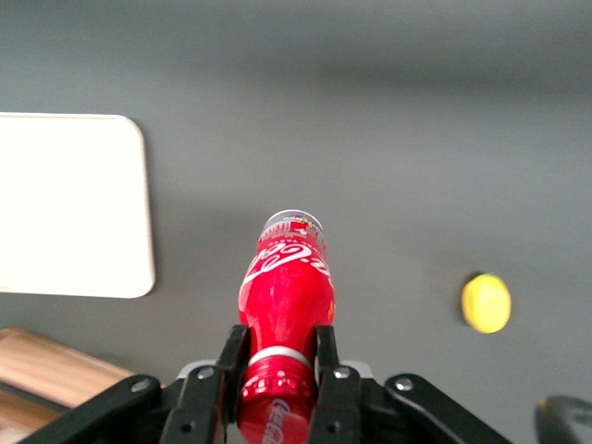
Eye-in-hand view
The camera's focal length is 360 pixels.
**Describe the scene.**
A black gripper holds a red Coca-Cola bottle over a plain grey surface. A white rounded panel and a wooden object are on the left, and a small round yellow object is on the right. Part of a dark curved object shows in the lower right corner.

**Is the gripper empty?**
No, the gripper's jaws are around a red object.

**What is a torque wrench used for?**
It tightens bolts or nuts to a specific torque.

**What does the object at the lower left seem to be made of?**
Light brown wood

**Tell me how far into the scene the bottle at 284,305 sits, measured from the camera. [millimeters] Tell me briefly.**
Maybe 148 millimeters.

